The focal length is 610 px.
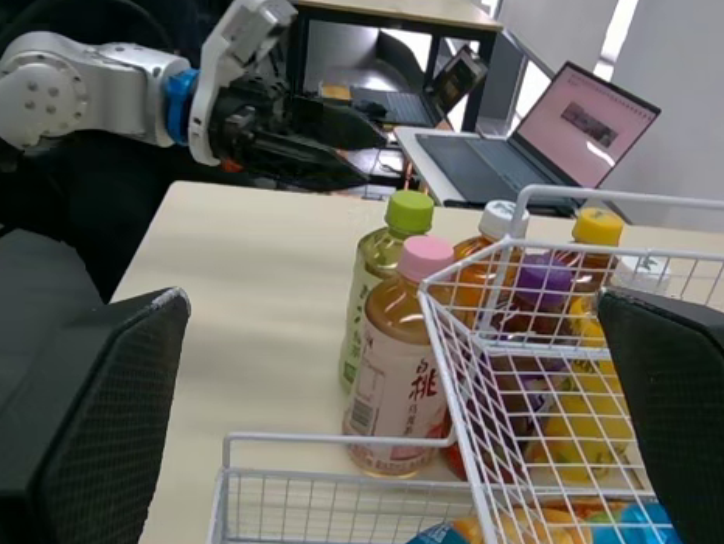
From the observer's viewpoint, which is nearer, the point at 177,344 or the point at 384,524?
the point at 177,344

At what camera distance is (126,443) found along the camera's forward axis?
0.074 metres

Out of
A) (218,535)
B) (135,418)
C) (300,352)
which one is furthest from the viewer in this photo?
(300,352)

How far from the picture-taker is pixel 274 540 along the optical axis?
13.21 inches

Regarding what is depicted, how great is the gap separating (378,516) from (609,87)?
38.79 inches

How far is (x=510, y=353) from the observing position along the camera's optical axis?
0.274 m

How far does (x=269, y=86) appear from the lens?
371 mm

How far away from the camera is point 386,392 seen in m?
0.358

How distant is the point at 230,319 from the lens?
503 mm

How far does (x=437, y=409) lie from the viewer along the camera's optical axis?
1.228 feet

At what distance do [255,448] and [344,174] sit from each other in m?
0.183

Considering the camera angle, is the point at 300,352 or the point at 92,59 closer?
the point at 92,59

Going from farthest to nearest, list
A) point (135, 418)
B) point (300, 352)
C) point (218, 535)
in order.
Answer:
point (300, 352) → point (218, 535) → point (135, 418)

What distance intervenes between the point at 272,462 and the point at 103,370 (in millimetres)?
340

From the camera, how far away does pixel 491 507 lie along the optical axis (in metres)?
0.166

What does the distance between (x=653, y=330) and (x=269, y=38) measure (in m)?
0.316

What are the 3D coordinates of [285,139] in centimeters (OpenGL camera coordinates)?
(-4.7, 8.0, -36.6)

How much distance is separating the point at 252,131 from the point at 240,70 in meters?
0.038

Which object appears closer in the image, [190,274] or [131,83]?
[131,83]

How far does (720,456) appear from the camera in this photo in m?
0.073

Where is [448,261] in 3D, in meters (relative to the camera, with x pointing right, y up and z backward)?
(0.047, 0.005, -0.332)

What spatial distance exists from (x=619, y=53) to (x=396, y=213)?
120.3 cm

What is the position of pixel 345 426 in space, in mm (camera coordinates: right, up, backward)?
(-11, -102, -405)
